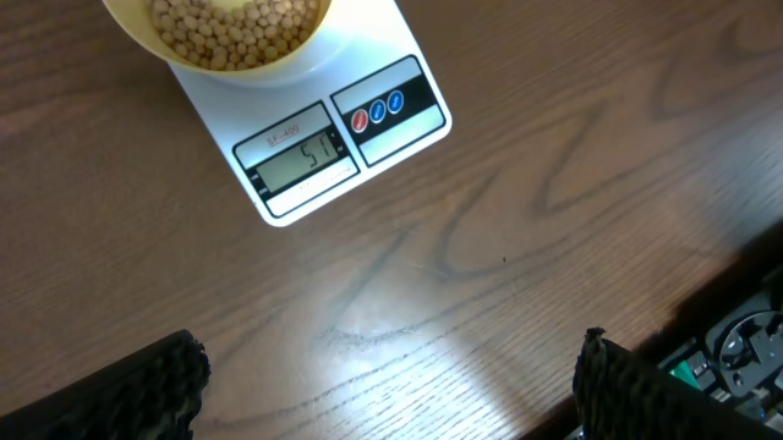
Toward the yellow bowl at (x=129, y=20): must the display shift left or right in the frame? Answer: Left.
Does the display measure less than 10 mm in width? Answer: No.
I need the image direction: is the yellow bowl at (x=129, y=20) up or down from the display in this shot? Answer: Up.
